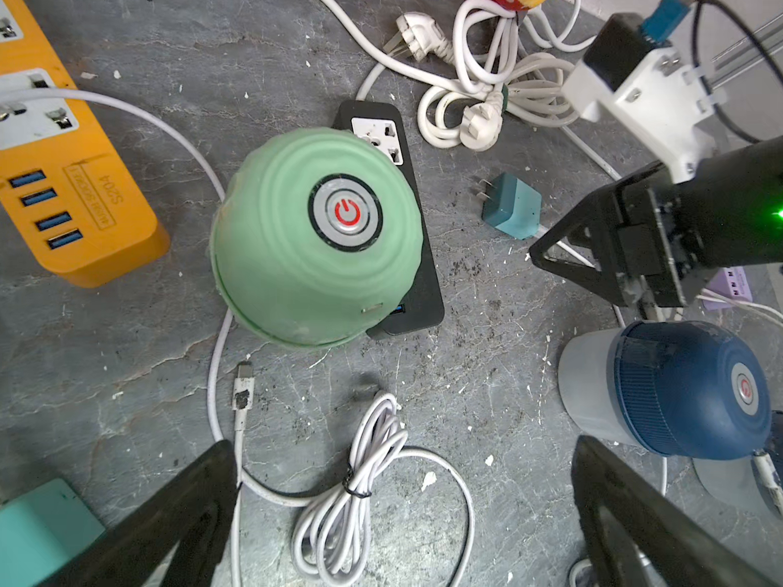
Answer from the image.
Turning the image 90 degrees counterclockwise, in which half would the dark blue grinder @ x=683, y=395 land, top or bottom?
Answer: top
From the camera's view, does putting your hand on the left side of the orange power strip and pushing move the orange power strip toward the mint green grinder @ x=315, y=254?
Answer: yes
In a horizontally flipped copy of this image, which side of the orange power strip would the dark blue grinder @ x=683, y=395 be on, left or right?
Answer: left
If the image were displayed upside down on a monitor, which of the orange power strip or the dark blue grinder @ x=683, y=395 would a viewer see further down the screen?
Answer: the orange power strip
